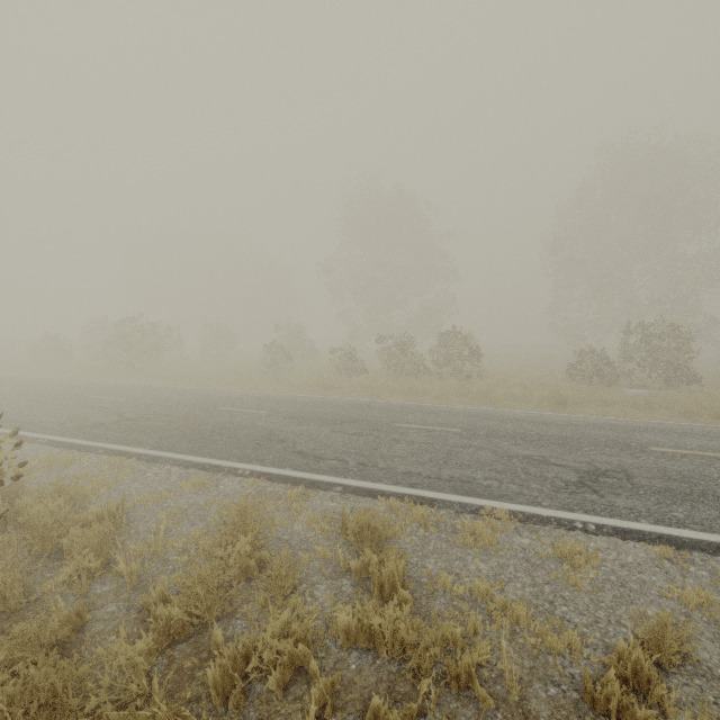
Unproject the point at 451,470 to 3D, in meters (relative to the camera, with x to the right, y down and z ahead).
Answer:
(1.75, 2.12, 6.89)

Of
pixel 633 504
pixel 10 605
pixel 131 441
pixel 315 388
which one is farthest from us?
pixel 315 388

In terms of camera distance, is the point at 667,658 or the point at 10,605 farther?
the point at 10,605

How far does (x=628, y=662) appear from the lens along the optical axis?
9.86 ft

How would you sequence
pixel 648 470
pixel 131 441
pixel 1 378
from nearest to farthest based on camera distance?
pixel 648 470 < pixel 131 441 < pixel 1 378

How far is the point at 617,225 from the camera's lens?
32094 millimetres

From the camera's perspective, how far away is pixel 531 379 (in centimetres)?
1972

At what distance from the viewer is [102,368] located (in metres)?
21.8

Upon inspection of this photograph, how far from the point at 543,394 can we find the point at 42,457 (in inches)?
672

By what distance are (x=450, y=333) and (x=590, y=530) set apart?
15.1 metres

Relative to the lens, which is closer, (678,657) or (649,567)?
(678,657)

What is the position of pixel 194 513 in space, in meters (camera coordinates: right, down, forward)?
(-2.61, 2.42, 5.67)

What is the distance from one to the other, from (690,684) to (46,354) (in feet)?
112

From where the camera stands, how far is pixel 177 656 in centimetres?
327

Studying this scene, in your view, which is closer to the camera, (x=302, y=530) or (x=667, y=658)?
(x=667, y=658)

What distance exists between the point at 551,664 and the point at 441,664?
0.97 metres

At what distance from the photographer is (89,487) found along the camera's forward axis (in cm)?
622

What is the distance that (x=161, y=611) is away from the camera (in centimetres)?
336

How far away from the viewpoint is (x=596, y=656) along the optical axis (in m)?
3.24

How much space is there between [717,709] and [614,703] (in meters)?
0.98

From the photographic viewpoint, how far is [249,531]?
461 centimetres
